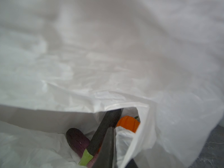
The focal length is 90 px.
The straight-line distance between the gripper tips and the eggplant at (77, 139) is 205 millimeters.
